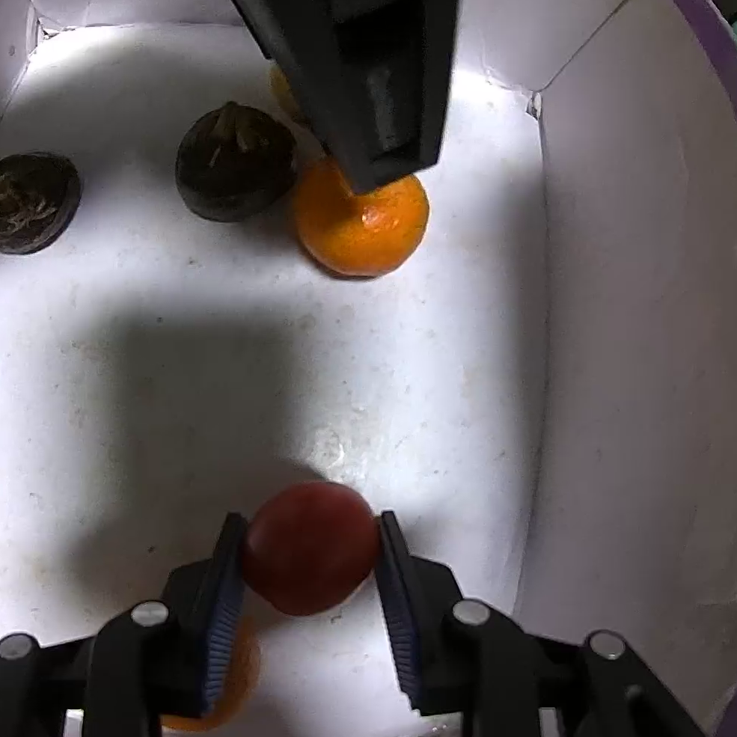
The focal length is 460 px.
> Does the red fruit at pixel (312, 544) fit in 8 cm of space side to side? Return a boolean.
True
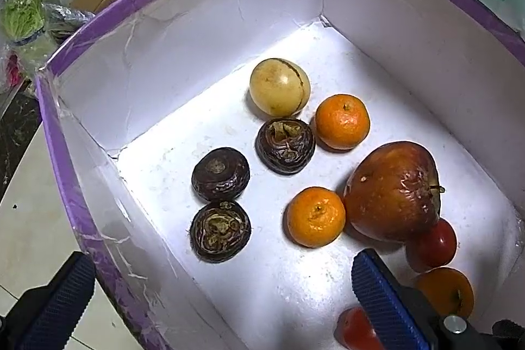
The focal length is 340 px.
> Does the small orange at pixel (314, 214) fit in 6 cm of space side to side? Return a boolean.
True
